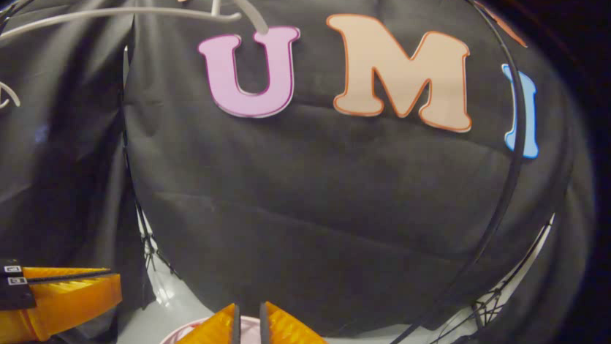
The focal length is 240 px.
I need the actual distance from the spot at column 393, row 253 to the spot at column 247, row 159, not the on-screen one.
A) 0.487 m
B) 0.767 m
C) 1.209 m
A
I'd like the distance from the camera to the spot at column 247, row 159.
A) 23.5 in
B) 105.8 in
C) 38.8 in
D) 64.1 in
A
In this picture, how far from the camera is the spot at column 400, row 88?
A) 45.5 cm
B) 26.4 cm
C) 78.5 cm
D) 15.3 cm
A
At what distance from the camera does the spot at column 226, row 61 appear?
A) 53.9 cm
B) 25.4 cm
A
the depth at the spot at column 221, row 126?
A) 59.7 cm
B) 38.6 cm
A
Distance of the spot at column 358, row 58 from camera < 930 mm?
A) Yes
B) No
A
